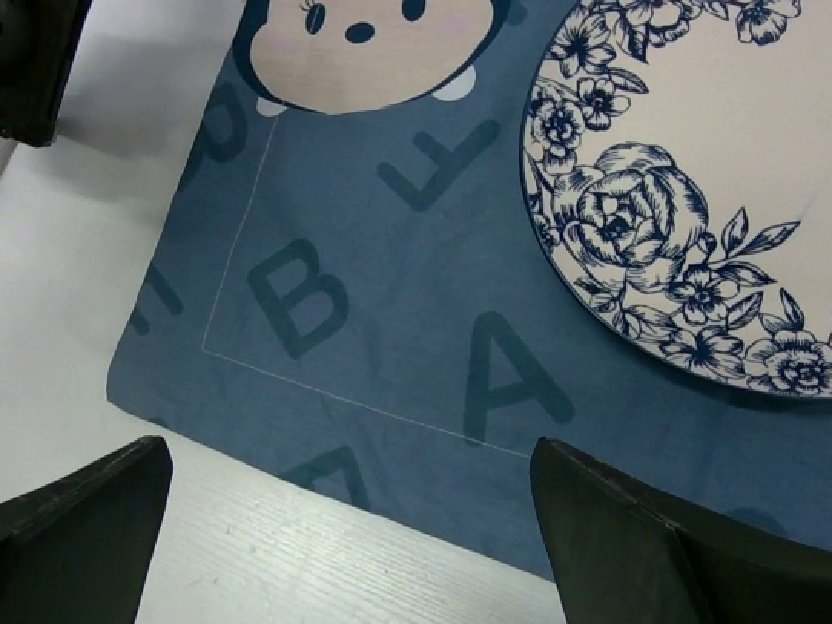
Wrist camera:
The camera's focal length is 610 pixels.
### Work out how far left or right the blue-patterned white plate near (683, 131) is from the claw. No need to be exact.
0.14 meters to the right

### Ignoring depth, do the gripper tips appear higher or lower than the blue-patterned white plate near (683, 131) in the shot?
lower

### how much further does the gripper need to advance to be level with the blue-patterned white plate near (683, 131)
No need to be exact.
0.17 meters

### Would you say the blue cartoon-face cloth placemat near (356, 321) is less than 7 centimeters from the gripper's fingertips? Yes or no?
no

